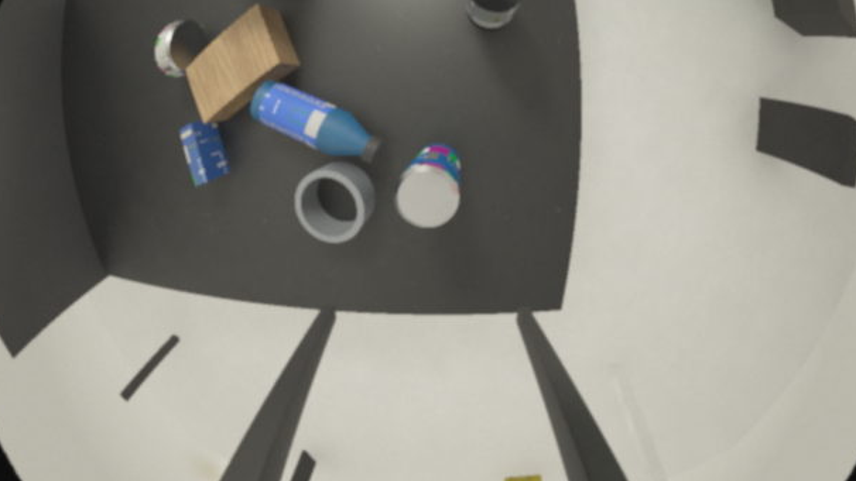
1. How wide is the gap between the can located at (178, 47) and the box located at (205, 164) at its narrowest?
77 mm
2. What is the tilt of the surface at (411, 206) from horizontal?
0°
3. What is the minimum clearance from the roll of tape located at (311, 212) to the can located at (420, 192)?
62 mm
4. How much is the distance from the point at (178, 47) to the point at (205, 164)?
179 mm
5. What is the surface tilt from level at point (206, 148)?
89°
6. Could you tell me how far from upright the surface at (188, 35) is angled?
0°
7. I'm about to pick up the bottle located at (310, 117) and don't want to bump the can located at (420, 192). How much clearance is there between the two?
43 mm
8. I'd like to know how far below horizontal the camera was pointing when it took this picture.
63°
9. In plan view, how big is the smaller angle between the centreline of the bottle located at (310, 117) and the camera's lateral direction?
26°
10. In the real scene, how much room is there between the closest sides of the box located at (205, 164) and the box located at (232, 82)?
22 mm
